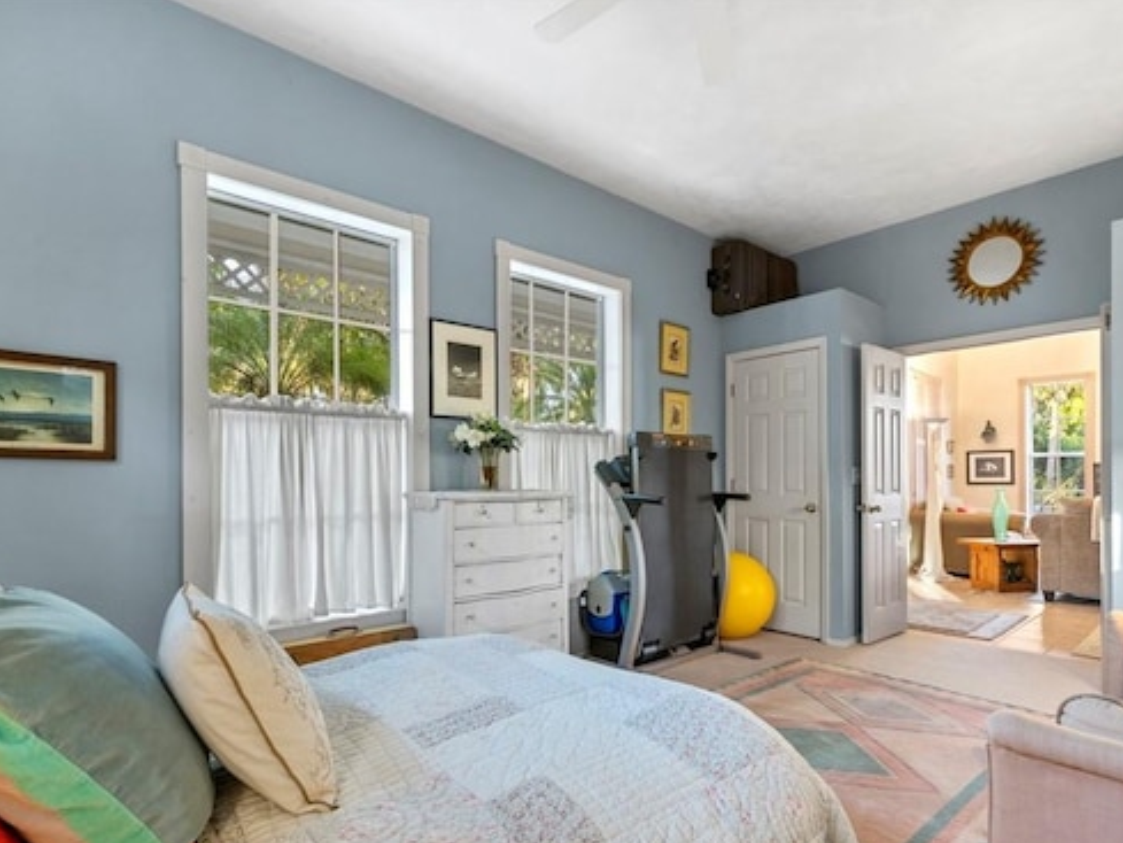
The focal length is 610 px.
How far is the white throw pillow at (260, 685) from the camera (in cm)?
90.9
